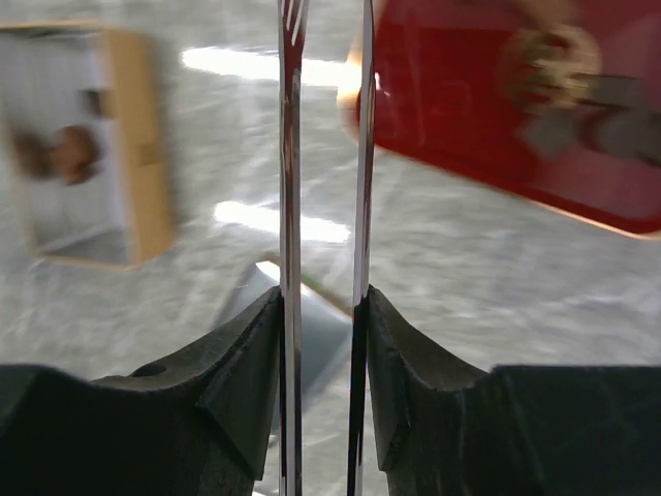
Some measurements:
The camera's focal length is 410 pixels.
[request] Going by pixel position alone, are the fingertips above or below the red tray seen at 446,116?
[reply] Below
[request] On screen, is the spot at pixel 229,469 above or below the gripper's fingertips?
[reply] Below
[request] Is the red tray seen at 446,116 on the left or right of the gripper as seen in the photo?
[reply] Right
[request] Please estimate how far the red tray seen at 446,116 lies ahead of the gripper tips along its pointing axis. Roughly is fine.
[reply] Around 17 centimetres
